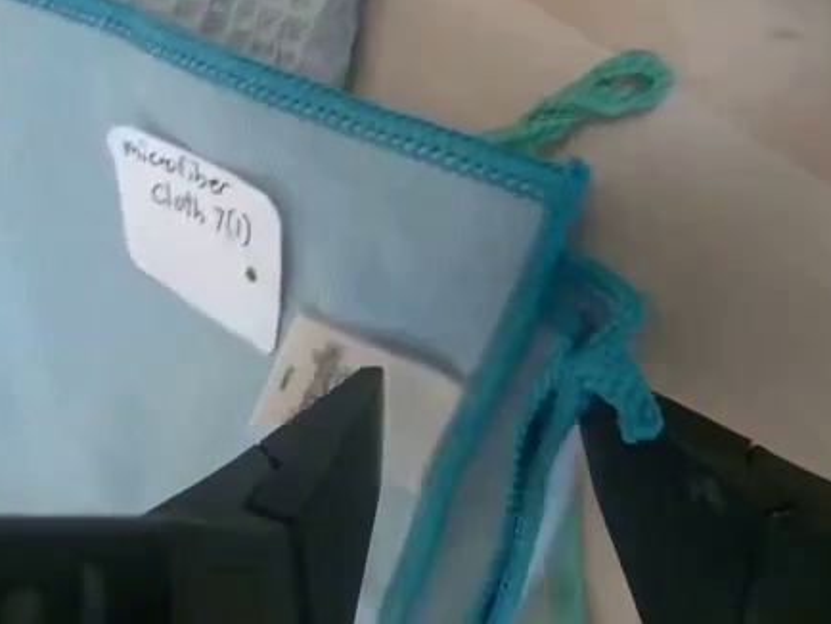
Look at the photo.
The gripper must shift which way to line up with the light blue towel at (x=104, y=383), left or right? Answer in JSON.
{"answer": "left"}
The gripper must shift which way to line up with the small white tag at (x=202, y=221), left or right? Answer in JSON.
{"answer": "left"}
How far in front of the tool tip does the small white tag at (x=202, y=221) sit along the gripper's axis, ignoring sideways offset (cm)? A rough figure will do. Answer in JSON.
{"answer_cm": 4}
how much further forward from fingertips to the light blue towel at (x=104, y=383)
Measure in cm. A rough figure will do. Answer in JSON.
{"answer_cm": 5}
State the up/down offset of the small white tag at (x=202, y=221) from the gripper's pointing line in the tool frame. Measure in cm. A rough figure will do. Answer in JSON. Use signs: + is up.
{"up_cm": 2}
